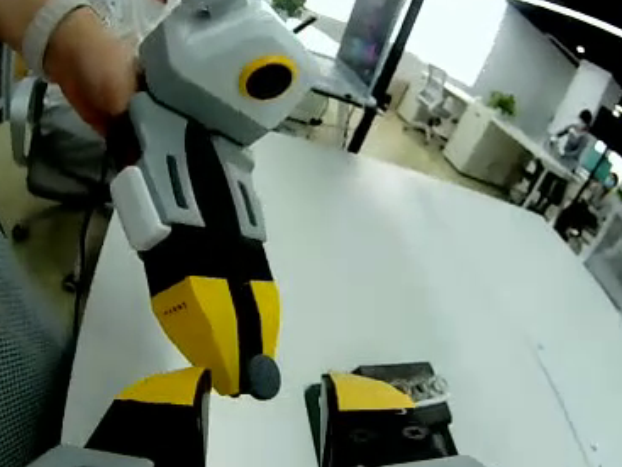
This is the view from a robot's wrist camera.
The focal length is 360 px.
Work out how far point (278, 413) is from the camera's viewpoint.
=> I'd estimate 10.1 inches.
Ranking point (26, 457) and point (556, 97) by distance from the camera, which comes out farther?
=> Probably point (556, 97).
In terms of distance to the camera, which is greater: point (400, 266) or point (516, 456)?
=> My answer is point (400, 266).
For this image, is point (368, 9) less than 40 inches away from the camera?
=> yes
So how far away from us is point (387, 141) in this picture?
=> Close to 148.5 inches.
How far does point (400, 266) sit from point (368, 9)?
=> Somewhere around 26.2 inches.
